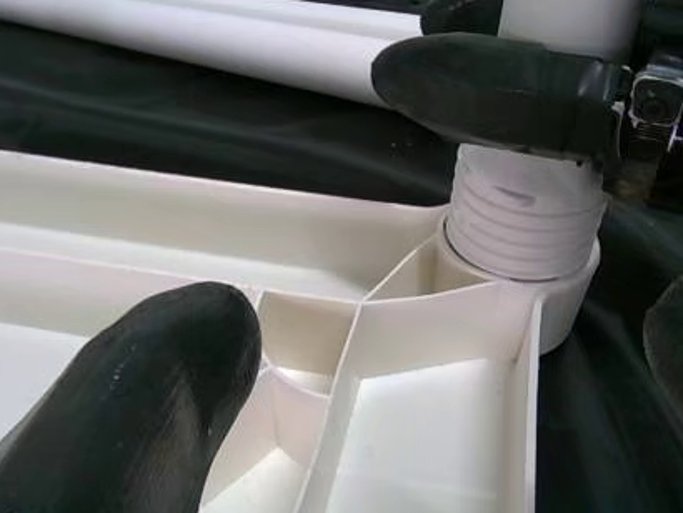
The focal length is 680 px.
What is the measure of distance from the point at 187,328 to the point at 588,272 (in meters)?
0.185

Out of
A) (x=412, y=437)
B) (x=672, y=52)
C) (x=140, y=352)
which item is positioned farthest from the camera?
(x=412, y=437)

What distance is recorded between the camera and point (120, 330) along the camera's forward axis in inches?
3.15

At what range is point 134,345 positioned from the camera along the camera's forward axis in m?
0.076

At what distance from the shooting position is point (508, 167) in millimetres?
204

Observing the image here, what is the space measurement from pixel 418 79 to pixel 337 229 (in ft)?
0.320

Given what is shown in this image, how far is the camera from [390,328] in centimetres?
21.8

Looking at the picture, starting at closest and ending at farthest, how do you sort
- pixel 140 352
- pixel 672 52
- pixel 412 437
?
pixel 140 352 < pixel 672 52 < pixel 412 437

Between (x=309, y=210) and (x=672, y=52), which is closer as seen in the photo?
(x=672, y=52)

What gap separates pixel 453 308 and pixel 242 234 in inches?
3.68

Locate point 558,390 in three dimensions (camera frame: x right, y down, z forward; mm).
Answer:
(81, 50, 245)

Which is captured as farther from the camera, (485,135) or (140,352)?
(485,135)

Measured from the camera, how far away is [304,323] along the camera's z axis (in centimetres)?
22.2

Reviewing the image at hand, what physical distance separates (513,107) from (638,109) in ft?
0.094

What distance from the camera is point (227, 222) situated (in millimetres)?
268

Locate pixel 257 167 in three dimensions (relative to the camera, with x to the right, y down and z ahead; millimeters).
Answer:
(-42, -45, 346)

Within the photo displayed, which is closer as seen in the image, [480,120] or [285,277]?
[480,120]

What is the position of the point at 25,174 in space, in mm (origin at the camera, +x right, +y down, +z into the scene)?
(-124, -33, 278)

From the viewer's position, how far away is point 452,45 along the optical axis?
0.550 feet

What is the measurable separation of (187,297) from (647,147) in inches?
4.60

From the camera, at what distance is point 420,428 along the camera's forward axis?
0.210 meters

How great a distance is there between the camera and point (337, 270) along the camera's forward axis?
0.269m

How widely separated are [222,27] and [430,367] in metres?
0.256
